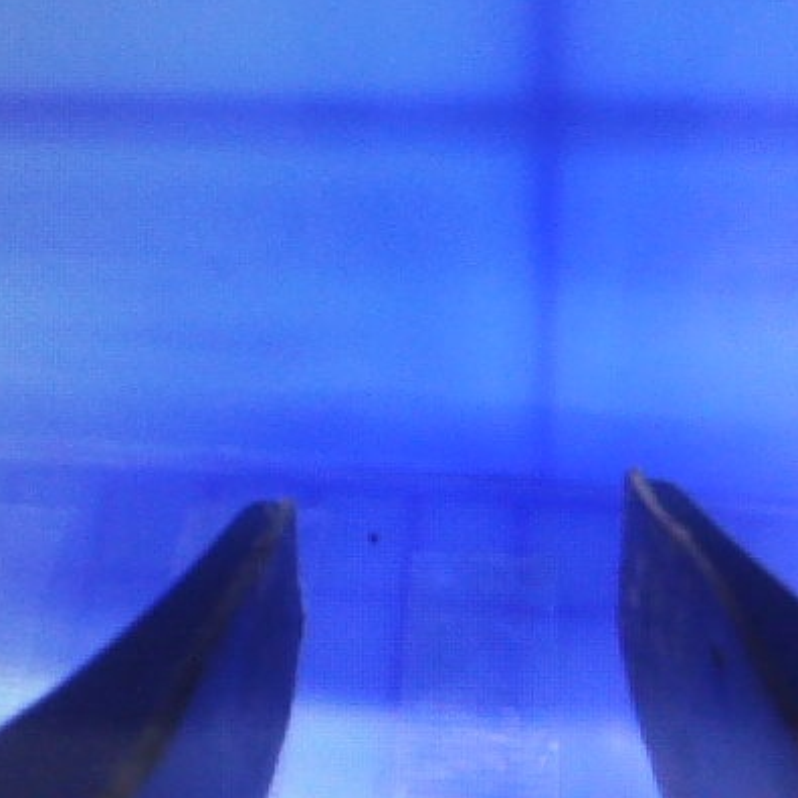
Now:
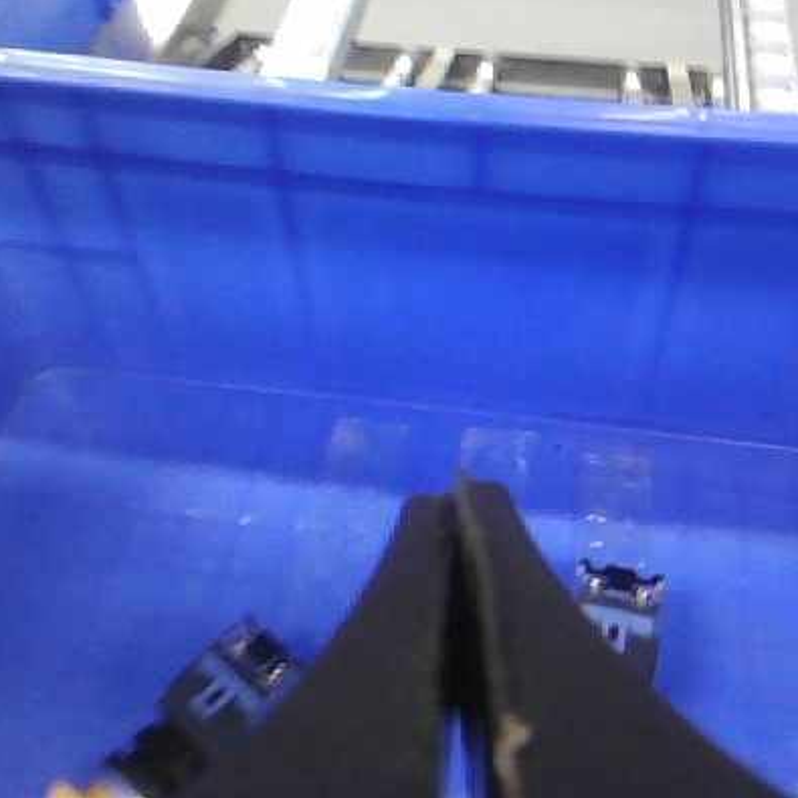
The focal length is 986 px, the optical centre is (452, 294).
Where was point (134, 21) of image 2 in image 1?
out of view
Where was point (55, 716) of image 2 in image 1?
out of view
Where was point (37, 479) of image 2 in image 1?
out of view
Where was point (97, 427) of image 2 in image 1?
out of view
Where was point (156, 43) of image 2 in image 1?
out of view
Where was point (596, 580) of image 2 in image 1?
out of view
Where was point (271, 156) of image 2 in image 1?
out of view
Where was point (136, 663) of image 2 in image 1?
out of view
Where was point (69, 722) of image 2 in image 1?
out of view
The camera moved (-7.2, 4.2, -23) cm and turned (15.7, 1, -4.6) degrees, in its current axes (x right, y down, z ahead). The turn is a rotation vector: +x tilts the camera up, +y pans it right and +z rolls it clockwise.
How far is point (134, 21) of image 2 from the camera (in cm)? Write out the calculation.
Match in image 1: out of view, so can't triangulate
Estimated depth ≈ 58.8 cm
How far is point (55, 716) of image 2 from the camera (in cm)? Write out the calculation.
Match in image 1: out of view, so can't triangulate
Estimated depth ≈ 32.5 cm
